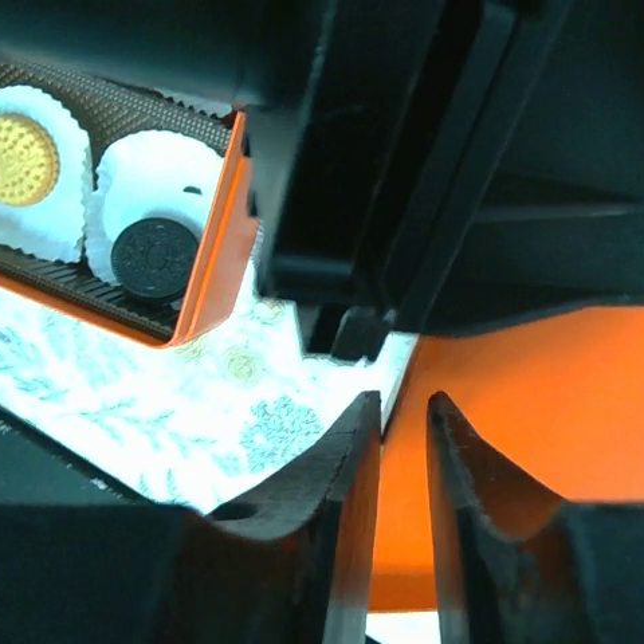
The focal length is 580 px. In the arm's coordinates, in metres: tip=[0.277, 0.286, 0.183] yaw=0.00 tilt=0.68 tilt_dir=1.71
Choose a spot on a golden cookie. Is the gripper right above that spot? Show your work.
Golden cookie: pixel (14, 160)
Where the gripper would land: (441, 298)
Gap right in the image ≈ -0.235 m
Gap up in the image ≈ 0.077 m
Image right, in the arm's axes = (cos(yaw), sin(yaw)) = (cos(0.00), sin(0.00)) = (1.000, 0.000)
Image up, in the arm's axes = (-sin(yaw), cos(yaw)) = (0.000, 1.000)
Move = gap right × image right + gap up × image up = -0.235 × (1.000, 0.000) + 0.077 × (0.000, 1.000) = (-0.235, 0.077) m
New position = tip + move = (0.277, 0.286) + (-0.235, 0.077) = (0.042, 0.363) m
Length of the move = √((-0.235)² + 0.077²) = 0.247 m
Lined up (within 0.02 m)? 0.247 ≥ 0.02, so no
